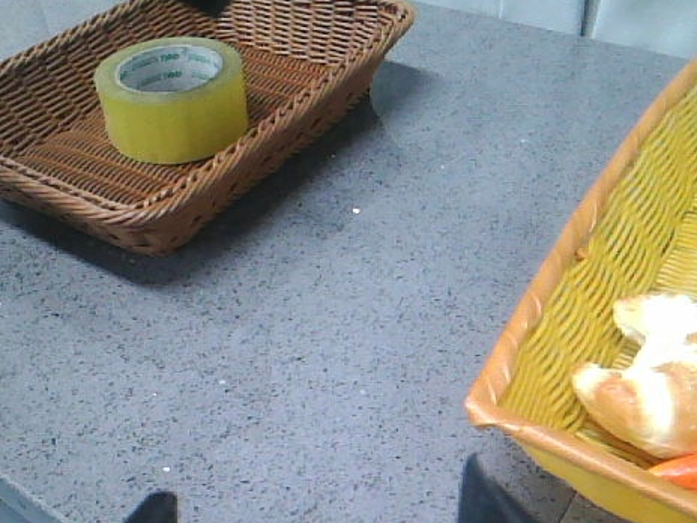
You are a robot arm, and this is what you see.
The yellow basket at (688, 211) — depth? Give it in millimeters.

488 mm

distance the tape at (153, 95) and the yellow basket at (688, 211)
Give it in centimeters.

37.2 cm

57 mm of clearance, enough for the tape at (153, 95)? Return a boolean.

false

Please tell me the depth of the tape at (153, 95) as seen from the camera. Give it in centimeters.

52.8 cm

